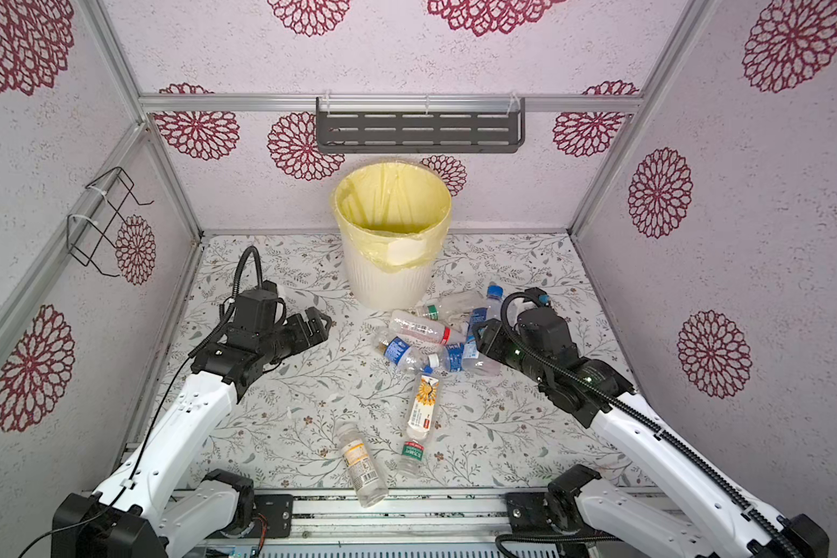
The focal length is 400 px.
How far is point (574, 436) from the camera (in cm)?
85.1
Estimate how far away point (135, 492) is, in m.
0.41
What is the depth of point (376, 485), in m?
0.76
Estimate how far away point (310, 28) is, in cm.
84.1
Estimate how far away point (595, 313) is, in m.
1.06
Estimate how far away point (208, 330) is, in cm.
101.9
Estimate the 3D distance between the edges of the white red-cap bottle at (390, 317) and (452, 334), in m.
0.15
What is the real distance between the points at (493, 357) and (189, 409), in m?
0.48
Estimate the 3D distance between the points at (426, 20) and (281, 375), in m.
0.84
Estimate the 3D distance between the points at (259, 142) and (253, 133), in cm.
2.7
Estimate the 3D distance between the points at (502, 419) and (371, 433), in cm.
28.8
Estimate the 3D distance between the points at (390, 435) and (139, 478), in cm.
53.2
